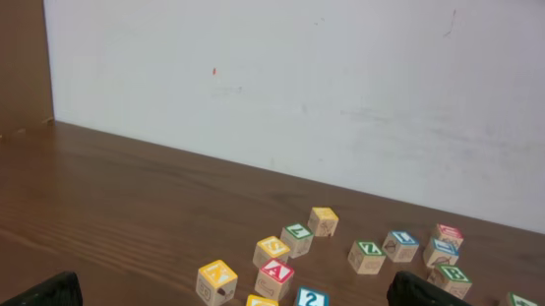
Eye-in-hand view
- Along the hand's own axes, what displacement gets it to the blue-lettered cube at (312, 299)?
- right 0.08 m, down 0.17 m, forward 0.16 m
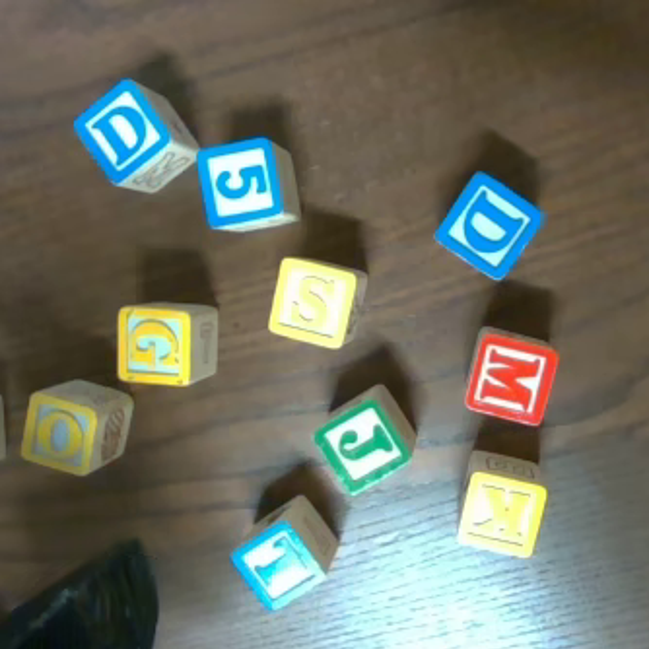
- Along the hand's own axes, what displacement gets it to the blue-lettered cube at (490, 224)?
- right 0.03 m, up 0.01 m, forward 0.16 m
